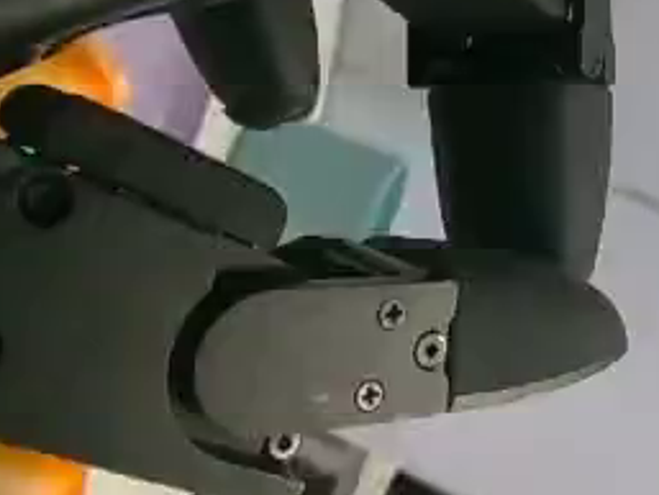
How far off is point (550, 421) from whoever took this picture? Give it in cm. About 78.8 cm from the camera.
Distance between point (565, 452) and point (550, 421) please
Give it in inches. Roughly 1.2 in.
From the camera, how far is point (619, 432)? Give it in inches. That's 30.0 in.
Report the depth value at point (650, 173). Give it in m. I'd estimate 0.632 m.
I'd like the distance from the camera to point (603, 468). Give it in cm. I'd say 78.8 cm.
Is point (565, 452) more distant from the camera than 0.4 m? yes
